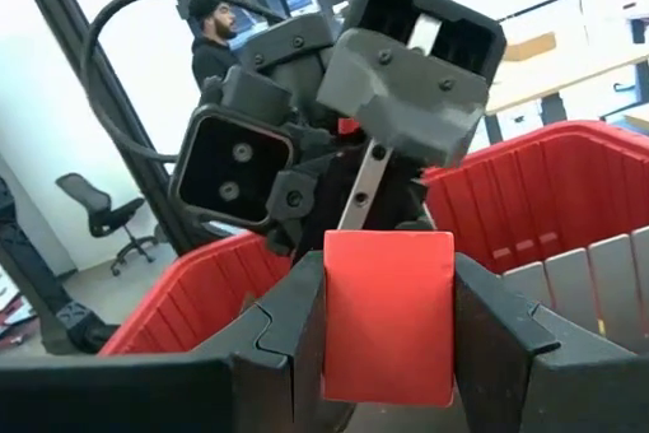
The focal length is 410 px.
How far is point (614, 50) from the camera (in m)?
1.820
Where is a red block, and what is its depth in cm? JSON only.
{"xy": [387, 312], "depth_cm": 9.2}
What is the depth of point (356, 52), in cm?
15.6
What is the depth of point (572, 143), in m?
0.480
